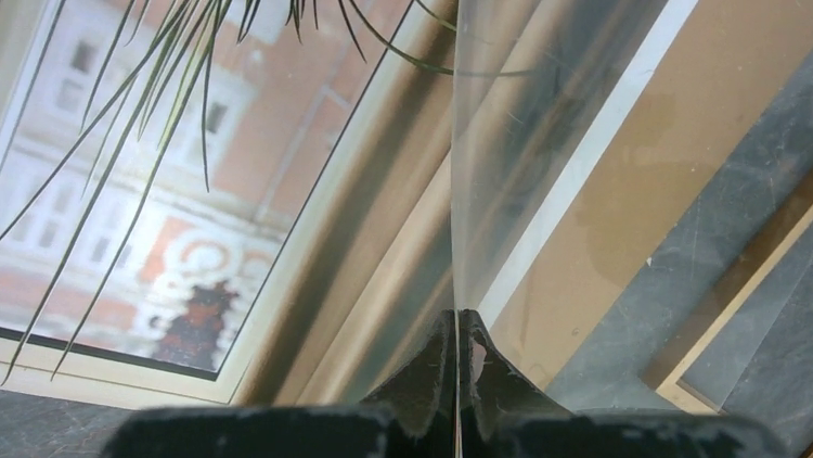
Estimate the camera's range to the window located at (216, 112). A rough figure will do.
Estimated at 18 centimetres.
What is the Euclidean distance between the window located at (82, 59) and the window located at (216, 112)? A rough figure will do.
Approximately 4 centimetres.
